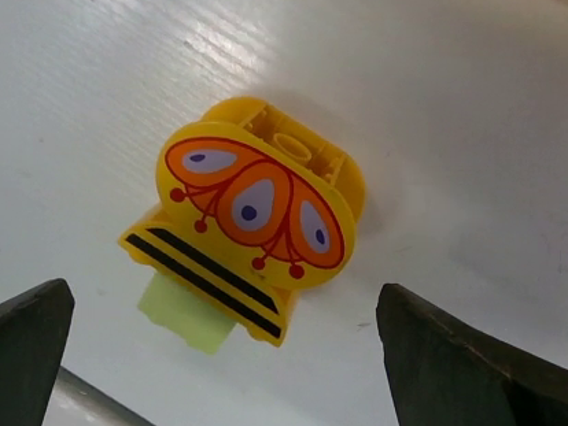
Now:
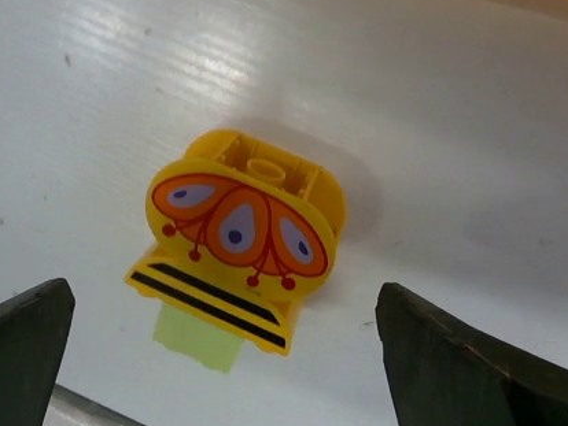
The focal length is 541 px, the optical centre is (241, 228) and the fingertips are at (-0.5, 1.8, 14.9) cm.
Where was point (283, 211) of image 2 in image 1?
[306, 193]
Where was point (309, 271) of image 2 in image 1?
[322, 262]
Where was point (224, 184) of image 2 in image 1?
[248, 154]
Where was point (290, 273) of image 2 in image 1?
[300, 260]
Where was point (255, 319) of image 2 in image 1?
[253, 304]
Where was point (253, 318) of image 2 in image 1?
[251, 302]
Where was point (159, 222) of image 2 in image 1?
[168, 185]
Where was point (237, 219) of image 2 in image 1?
[255, 194]
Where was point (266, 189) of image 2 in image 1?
[293, 167]
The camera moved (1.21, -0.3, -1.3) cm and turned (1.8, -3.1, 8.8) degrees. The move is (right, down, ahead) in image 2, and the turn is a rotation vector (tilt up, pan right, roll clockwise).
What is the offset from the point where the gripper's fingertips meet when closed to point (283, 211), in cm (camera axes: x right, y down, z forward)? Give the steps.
In image 1: (306, 193)
Lens distortion: small
With the camera's turn undone = (306, 193) rotated by (-1.8, 3.1, -8.8) degrees = (331, 198)
Shift in x = 331 - 283 = 48 px
Pixels from centre = 331 - 241 = 90 px
Depth = (focal length * move right - pixels from centre * move ahead) / shift = (541 * 1.21 - 90 * (-1.3)) / 48 = (654.61 - (-117)) / 48 = 771.61 / 48 = 16.1 cm
Right of the camera = (x - centre x) * depth / focal length = (283 - 241) * 16.1 / 541 = 1.2 cm
Down from the camera = (y - centre y) * depth / focal length = (211 - 228) * 16.1 / 541 = -0.5 cm
From the fingertips = (right, down, depth) - fingertips = (1.2, -0.5, 16.1) - (-0.5, 1.8, 14.9) = (1.7, -2.3, 1.2) cm
Between the fingers? no
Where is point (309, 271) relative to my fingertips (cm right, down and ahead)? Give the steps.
In image 1: (322, 262)
Lens distortion: small
With the camera's turn undone = (322, 262) rotated by (-1.8, 3.1, -8.8) degrees = (358, 264)
Shift in x = 358 - 309 = 49 px
Pixels from centre = 358 - 241 = 117 px
Depth = (focal length * move right - pixels from centre * move ahead) / shift = (541 * 1.21 - 117 * (-1.3)) / 49 = (654.61 - (-152.1)) / 49 = 806.71 / 49 = 16.5 cm
Right of the camera = (x - centre x) * depth / focal length = (309 - 241) * 16.5 / 541 = 2.1 cm
Down from the camera = (y - centre y) * depth / focal length = (271 - 228) * 16.5 / 541 = 1.3 cm
From the fingertips = (right, down, depth) - fingertips = (2.1, 1.3, 16.5) - (-0.5, 1.8, 14.9) = (2.6, -0.5, 1.6) cm
Between the fingers? maybe
